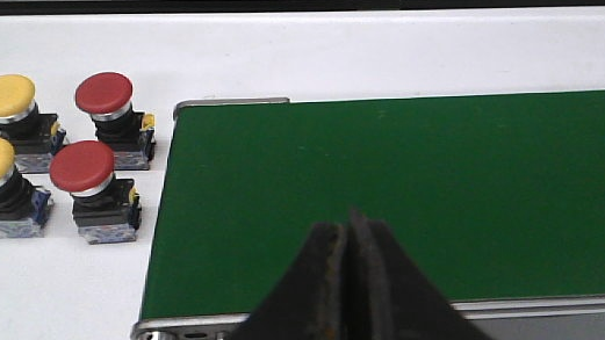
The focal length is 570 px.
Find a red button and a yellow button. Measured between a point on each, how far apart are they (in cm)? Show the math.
Red button: at (102, 93), depth ≈ 39.0 cm
Yellow button: at (4, 96), depth ≈ 38.7 cm
Offset across the image ≈ 6.5 cm
Depth offset = 39.0 − 38.7 = 0.3 cm
Straight-line distance = √(offset across the image² + depth offset²) = √(6.5² + 0.3²) = 6.5 cm
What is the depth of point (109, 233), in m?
0.388
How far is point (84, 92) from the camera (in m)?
0.391
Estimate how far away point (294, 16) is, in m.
0.564
